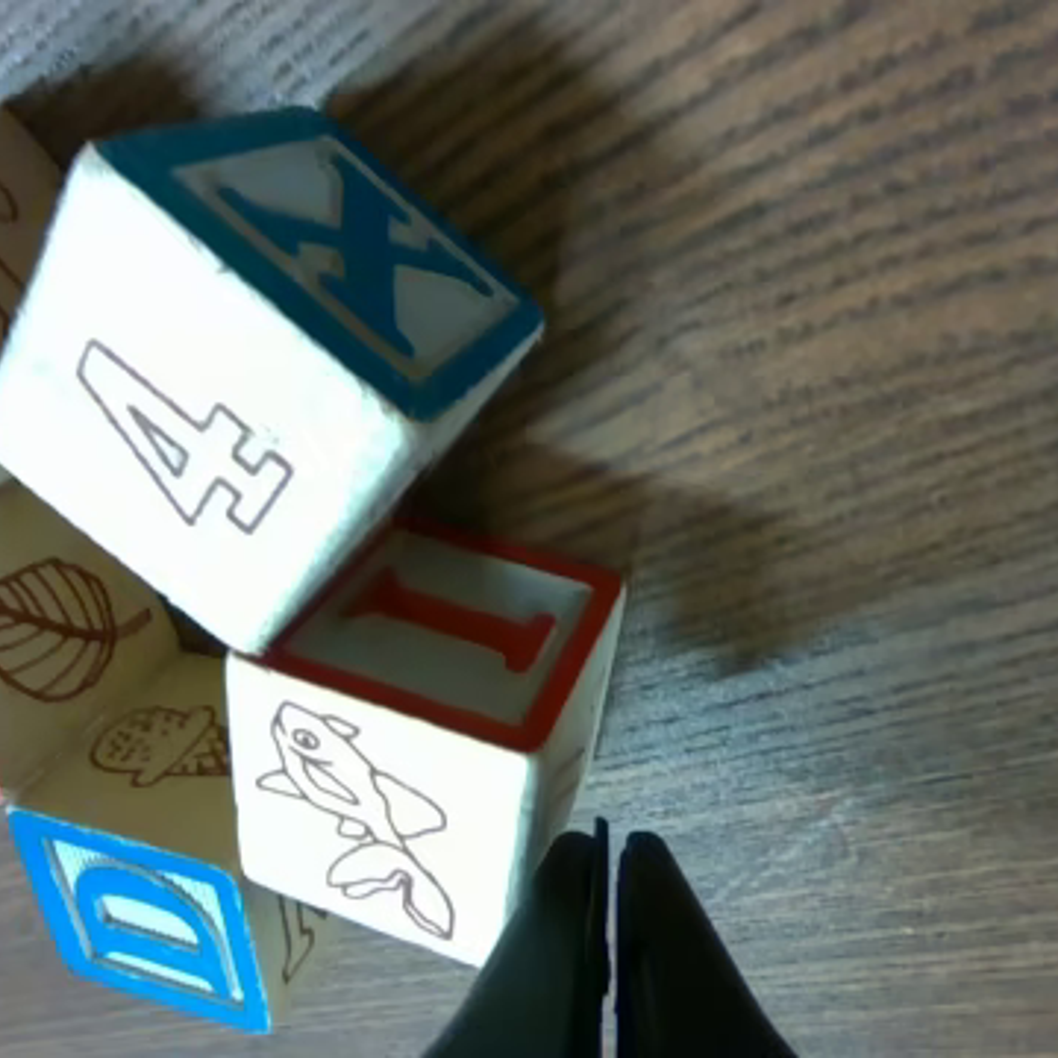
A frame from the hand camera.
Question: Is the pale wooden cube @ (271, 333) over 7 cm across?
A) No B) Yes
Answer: A)

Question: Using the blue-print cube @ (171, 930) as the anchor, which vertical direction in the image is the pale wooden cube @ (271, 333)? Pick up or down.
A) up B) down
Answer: A)

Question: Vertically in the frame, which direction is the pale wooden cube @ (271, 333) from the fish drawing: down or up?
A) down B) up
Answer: B)

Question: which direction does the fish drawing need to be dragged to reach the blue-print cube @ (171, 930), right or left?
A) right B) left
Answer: B)

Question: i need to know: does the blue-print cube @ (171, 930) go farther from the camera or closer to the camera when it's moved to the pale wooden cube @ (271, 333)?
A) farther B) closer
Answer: B)

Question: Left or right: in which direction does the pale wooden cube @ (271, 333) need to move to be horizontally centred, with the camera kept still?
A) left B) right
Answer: B)

